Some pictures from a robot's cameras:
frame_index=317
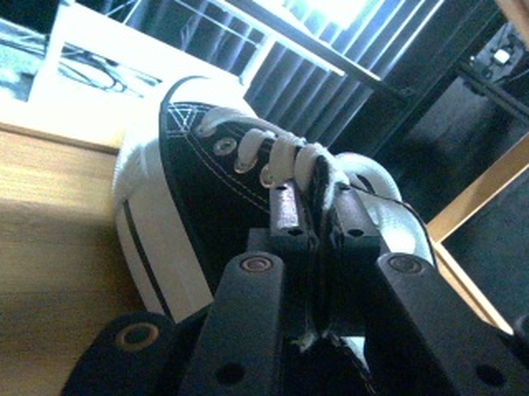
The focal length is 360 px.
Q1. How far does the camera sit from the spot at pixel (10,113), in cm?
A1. about 16.5 cm

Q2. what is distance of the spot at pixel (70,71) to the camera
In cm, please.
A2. about 167.0 cm

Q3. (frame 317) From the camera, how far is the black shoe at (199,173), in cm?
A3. about 13.8 cm

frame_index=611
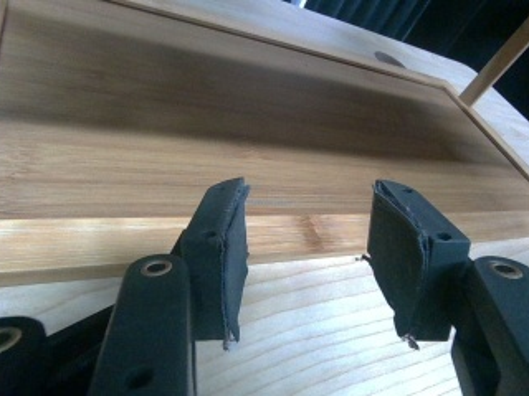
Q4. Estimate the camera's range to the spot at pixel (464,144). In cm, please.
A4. about 33.6 cm

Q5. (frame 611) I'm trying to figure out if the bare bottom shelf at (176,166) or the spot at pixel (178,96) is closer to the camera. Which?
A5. the bare bottom shelf at (176,166)

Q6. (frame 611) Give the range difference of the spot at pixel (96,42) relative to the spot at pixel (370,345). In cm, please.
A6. about 6.2 cm

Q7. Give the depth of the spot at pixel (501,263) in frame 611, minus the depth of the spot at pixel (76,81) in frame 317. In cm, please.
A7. -157.4 cm

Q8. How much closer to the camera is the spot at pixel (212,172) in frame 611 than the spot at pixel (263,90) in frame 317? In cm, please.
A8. 190.9 cm

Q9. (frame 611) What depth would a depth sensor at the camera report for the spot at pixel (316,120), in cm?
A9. about 25.7 cm

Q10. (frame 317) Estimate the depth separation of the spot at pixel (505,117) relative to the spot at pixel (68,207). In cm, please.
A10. about 182.4 cm

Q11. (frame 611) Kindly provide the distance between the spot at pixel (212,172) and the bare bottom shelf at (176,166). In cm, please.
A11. about 1.8 cm

